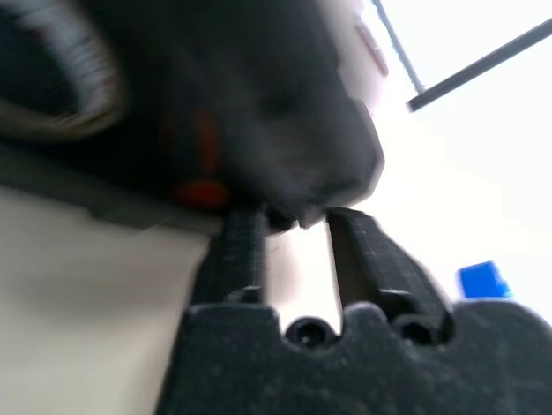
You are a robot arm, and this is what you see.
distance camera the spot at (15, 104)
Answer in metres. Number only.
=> 0.093
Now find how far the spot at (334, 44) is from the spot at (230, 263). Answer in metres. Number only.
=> 0.076
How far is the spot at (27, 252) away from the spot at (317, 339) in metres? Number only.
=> 0.075
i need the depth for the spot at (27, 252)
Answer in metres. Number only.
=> 0.087
